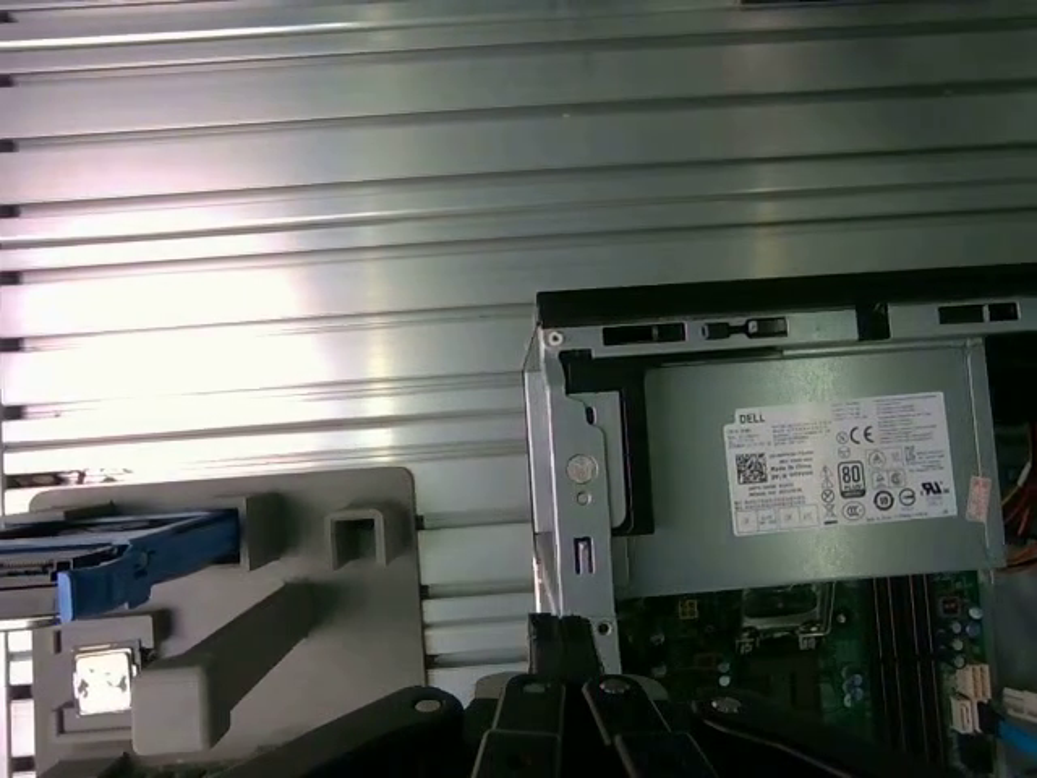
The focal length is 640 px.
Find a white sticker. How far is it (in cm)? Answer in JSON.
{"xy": [866, 461], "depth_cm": 21.6}
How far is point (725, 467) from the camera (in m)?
0.21
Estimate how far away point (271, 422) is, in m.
0.37
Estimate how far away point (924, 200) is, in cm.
38.4
